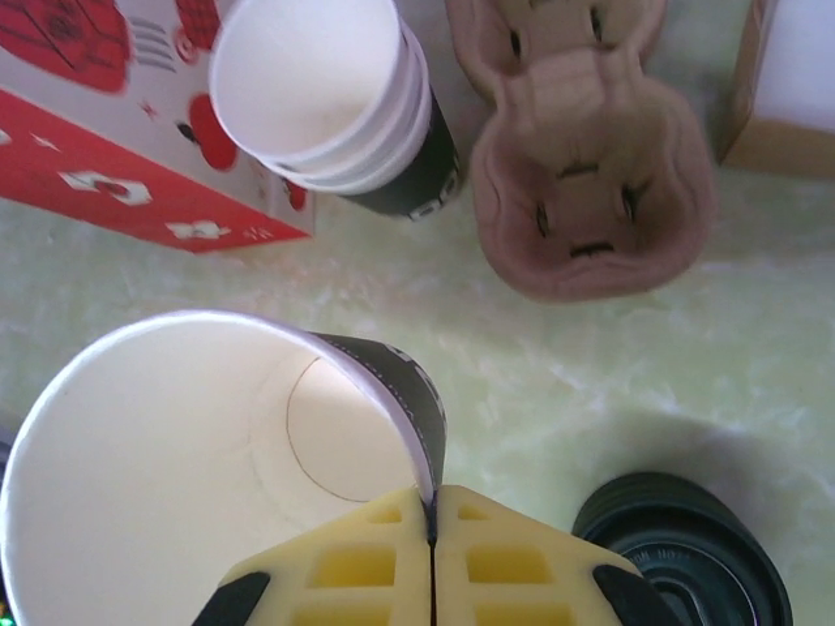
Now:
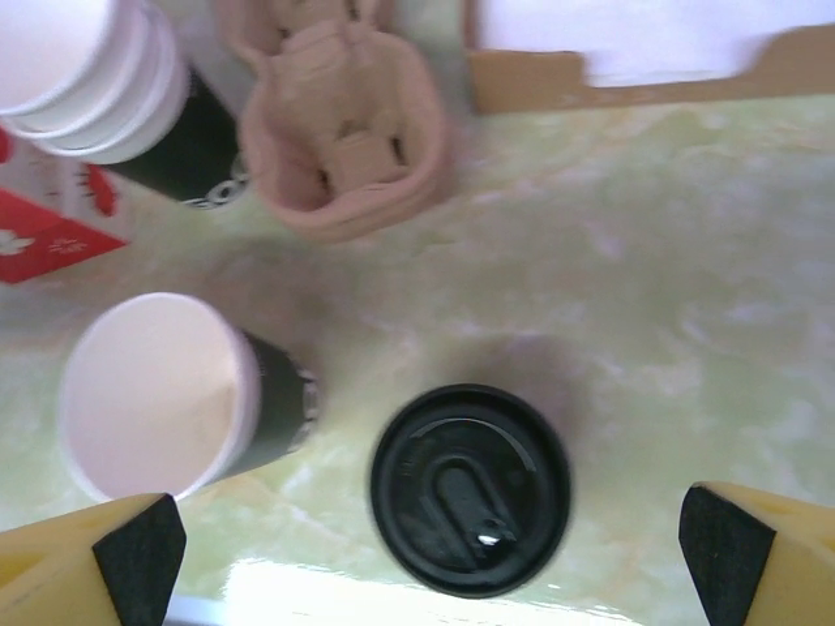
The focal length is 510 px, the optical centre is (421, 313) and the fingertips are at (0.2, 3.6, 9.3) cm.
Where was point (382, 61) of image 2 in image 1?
[643, 111]
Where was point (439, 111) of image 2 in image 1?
[710, 191]
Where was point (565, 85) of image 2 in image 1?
out of view
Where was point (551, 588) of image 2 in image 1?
out of view
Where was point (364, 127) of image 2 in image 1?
[593, 166]
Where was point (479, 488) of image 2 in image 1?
[692, 618]
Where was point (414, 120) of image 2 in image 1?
[674, 193]
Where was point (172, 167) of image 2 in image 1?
[394, 195]
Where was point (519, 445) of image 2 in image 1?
[742, 584]
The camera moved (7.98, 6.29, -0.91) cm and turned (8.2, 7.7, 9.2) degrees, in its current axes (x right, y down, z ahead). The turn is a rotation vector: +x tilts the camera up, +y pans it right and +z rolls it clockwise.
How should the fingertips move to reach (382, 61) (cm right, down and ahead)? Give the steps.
Match in image 1: (643, 111)
Lens distortion: small
Without the rotation = (643, 111) rotated by (-8.2, -7.7, -9.2) degrees = (532, 174)
Parallax in x = 532 - 382 = 150 px
Pixels from centre = 532 - 421 = 111 px
Depth = (focal length * move right - pixels from centre * move ahead) / parallax = (510 * 7.98 - 111 * (-0.91)) / 150 = (4069.8 - (-101.01)) / 150 = 4170.81 / 150 = 27.8 cm
Right of the camera ≈ -2.1 cm
Down from the camera ≈ -13.9 cm
Offset = (right, down, depth) - fingertips = (-2.1, -13.9, 27.8) - (0.2, 3.6, 9.3) = (-2.3, -17.5, 18.5) cm
Between the fingers? no
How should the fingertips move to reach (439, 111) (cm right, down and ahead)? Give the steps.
Match in image 1: (710, 191)
Lens distortion: small
Without the rotation = (710, 191) rotated by (-8.2, -7.7, -9.2) degrees = (604, 236)
Parallax in x = 604 - 439 = 165 px
Pixels from centre = 604 - 421 = 183 px
Depth = (focal length * move right - pixels from centre * move ahead) / parallax = (510 * 7.98 - 183 * (-0.91)) / 165 = (4069.8 - (-166.53)) / 165 = 4236.33 / 165 = 25.7 cm
Right of the camera = (x - centre x) * depth / focal length = (439 - 421) * 25.7 / 510 = 0.9 cm
Down from the camera = (y - centre y) * depth / focal length = (111 - 313) * 25.7 / 510 = -10.2 cm
Offset = (right, down, depth) - fingertips = (0.9, -10.2, 25.7) - (0.2, 3.6, 9.3) = (0.7, -13.8, 16.4) cm
Between the fingers? no
